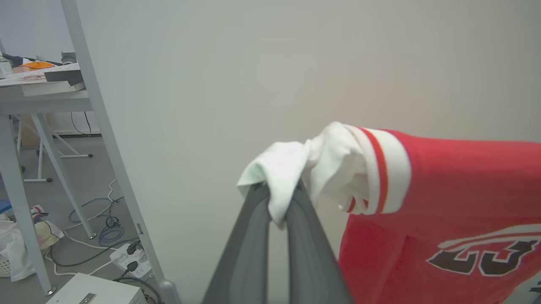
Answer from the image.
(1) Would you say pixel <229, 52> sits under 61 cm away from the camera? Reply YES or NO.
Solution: YES
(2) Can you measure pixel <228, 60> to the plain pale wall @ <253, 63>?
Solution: approximately 3.8 cm
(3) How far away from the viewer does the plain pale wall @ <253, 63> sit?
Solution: approximately 32.1 cm
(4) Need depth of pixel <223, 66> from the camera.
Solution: approximately 32.3 cm
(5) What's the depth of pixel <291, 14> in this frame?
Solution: approximately 28.9 cm
